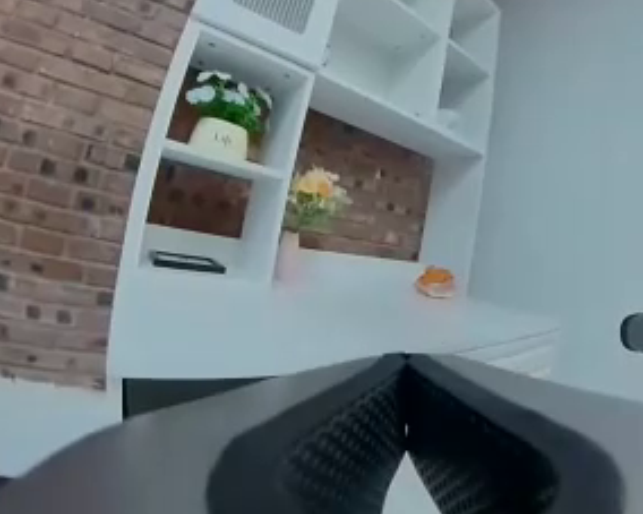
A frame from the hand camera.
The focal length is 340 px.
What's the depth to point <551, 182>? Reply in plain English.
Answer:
From where the picture was taken, point <551, 182> is about 115.5 centimetres away.
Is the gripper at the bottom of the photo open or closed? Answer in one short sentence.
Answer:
The gripper looks closed, with its fingertips meeting.
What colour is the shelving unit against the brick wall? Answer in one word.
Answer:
White
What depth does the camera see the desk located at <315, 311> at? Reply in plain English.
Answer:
The camera is separated from the desk located at <315, 311> by 64.9 centimetres.
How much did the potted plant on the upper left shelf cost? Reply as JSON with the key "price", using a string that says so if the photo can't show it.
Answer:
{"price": "can't tell from the photo"}
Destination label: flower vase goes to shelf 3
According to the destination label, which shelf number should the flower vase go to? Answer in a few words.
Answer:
Shelf 3
